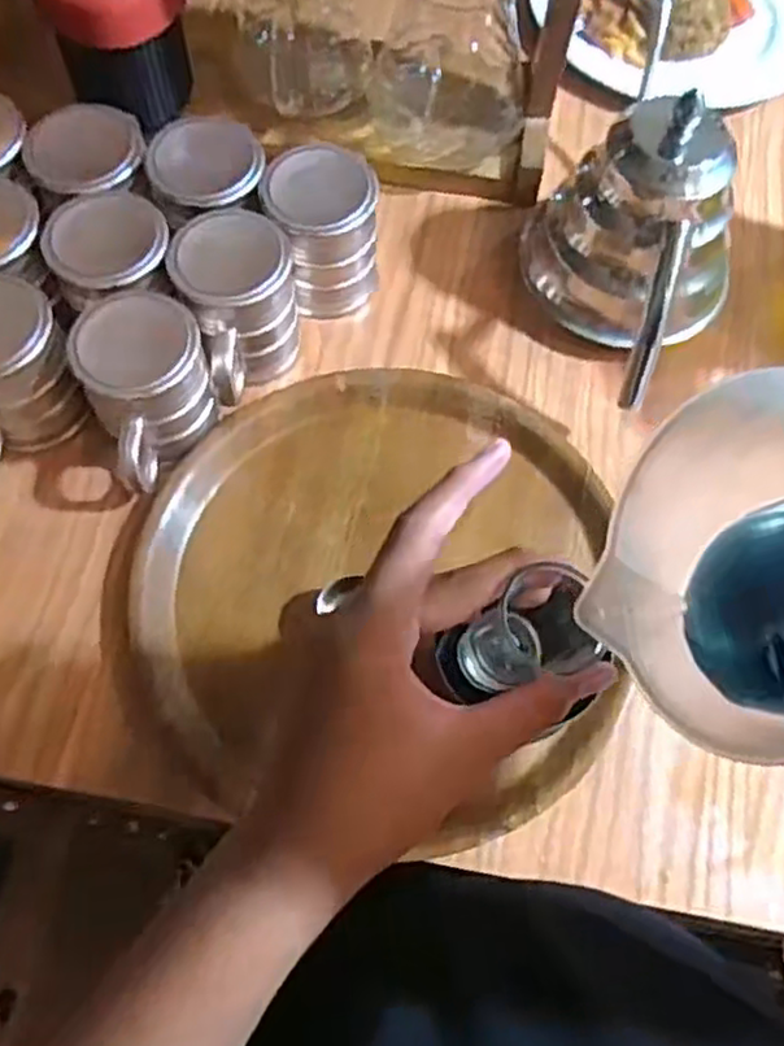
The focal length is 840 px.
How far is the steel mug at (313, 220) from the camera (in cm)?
56.1
